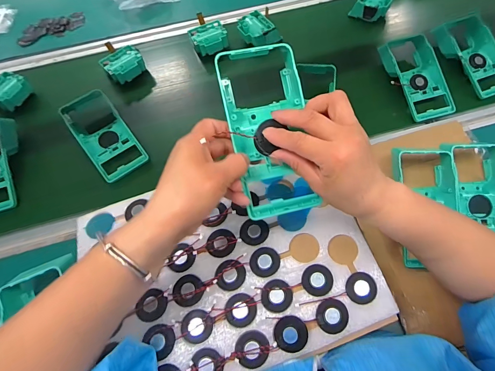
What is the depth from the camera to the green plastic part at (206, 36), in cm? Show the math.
Opposite edges: (193, 45), (227, 31)
True size across the view ≈ 8.1 cm
Size in pixels = √((227 - 193)² + (45 - 31)²) = 37 px
Focal length ≈ 310 px
Distance = focal length · true size / size in pixels = 310 · 8.1 / 37 = 67.9 cm
